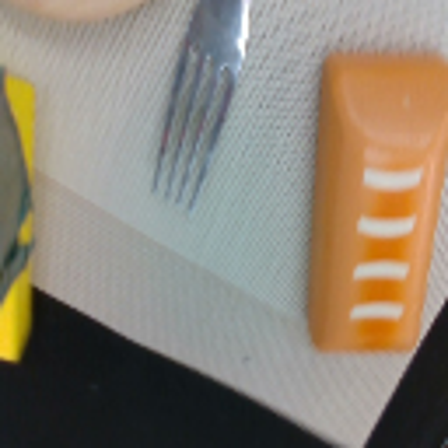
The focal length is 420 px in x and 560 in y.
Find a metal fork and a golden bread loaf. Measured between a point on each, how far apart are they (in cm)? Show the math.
Metal fork: pixel (197, 103), depth ≈ 17.4 cm
Golden bread loaf: pixel (379, 201), depth ≈ 16.3 cm
Difference in the image plane ≈ 7.6 cm
Depth difference = 17.4 - 16.3 = 1.1 cm
Total distance = √(difference in the image plane² + depth difference²) = √(7.6² + 1.1²) = 7.7 cm
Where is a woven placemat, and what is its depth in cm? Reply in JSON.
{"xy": [176, 264], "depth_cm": 19.9}
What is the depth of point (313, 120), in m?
0.180
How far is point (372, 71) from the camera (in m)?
0.157
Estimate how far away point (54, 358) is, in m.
0.211
